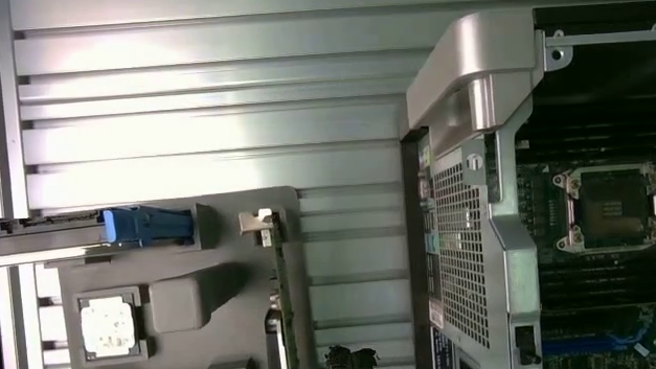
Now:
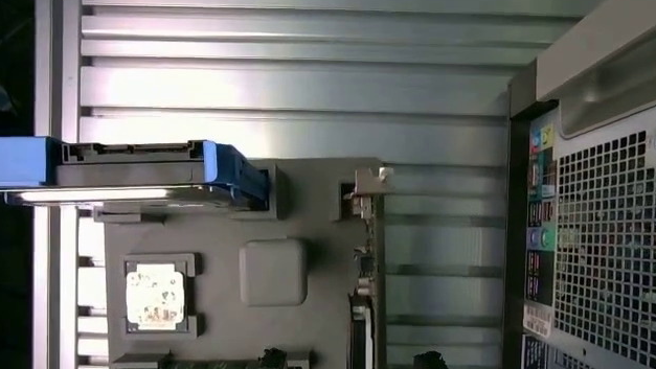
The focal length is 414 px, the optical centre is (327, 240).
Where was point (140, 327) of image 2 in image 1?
[98, 355]
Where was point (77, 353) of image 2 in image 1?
out of view
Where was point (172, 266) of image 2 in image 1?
[120, 298]
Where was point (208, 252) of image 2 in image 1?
[152, 283]
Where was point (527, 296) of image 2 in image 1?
[429, 293]
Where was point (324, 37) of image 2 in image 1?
[234, 84]
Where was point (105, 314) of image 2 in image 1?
[67, 346]
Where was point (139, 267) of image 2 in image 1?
[91, 302]
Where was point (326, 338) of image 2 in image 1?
[263, 346]
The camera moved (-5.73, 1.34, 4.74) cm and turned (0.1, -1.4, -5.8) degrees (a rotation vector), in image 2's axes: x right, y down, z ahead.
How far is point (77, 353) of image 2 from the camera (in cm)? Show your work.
In image 1: out of view, so can't triangulate
Depth ≈ 33.1 cm
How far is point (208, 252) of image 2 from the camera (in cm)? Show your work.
In image 1: (152, 283)
Lens distortion: small
Without the rotation = (152, 283) rotated by (-0.1, 1.4, 5.8) degrees = (160, 266)
Parallax in x = 160 - 208 = -48 px
Pixels from centre = 160 - 327 = -167 px
Depth = (focal length × move right - pixels from centre × move ahead) / parallax = (414 × (-5.73) - (-167) × 4.74) / (-48) = (-2372.22 - (-791.58)) / (-48) = -1580.64 / (-48) = 32.9 cm
